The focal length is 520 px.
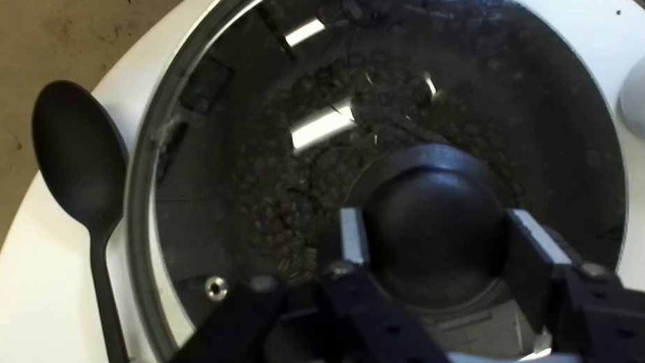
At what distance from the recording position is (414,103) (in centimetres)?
21.9

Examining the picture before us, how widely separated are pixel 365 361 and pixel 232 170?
5.83 inches

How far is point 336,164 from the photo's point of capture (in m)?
0.221

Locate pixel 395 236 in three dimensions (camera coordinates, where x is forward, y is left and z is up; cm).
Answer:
(15.9, -2.3, -1.7)

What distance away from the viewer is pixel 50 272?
43.6 centimetres

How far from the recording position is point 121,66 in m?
0.420

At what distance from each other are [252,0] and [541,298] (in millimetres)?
165

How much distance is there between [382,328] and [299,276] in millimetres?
129

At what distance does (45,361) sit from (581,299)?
1.489ft

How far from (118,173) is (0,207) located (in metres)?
1.117

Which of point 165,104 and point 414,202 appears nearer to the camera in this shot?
point 414,202

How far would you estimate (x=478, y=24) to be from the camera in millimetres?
215

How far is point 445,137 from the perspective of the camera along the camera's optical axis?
217mm

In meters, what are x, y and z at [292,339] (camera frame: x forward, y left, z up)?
(0.115, 0.007, -0.035)

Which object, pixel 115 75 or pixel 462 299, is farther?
pixel 115 75

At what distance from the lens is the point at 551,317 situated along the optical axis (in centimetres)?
13.3

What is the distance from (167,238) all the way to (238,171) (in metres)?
0.044

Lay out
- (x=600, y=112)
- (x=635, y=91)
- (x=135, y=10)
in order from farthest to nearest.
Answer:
(x=135, y=10) > (x=635, y=91) > (x=600, y=112)

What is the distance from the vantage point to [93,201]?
0.404 meters

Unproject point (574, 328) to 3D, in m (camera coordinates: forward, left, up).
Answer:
(0.109, -0.054, -0.032)

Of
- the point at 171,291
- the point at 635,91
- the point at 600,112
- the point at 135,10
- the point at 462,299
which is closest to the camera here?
the point at 462,299

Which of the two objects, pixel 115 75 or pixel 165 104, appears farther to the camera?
pixel 115 75

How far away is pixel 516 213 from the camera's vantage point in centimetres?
16.1
